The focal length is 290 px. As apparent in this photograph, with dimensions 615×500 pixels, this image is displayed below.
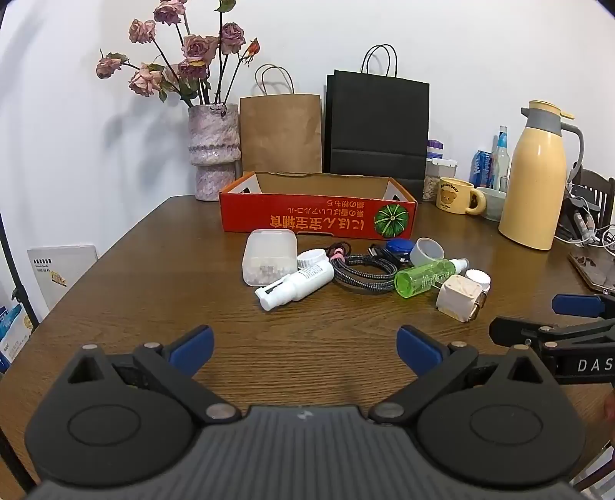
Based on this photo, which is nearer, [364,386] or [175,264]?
[364,386]

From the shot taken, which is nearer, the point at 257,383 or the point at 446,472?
the point at 446,472

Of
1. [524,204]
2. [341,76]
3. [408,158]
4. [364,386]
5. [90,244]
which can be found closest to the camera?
[364,386]

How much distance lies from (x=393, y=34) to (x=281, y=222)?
2.162ft

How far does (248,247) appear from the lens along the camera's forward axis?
0.343 metres

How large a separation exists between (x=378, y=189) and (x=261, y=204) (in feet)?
1.063

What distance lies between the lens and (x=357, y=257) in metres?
0.385

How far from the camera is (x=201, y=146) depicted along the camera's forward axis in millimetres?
604

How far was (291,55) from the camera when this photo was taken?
63.0 centimetres

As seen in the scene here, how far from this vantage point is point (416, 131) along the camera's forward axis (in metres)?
0.636

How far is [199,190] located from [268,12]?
1.765 feet

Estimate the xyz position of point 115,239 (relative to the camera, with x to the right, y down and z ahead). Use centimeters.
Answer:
(-64.0, -6.1, 81.5)

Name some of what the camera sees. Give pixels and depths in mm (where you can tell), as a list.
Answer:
- red cardboard box (318, 219): 467 mm
- grey tape ring (427, 252)
- bear mug (460, 194): 628 mm
- green spray bottle (427, 275): 313 mm
- white spray bottle (296, 284): 300 mm
- brown paper bag (280, 135): 669 mm

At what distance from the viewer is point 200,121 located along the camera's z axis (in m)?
0.581

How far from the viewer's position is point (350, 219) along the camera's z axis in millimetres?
462

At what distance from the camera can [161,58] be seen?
589mm

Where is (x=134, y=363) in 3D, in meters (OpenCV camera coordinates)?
(-0.057, 0.036, 0.079)

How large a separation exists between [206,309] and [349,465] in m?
0.276
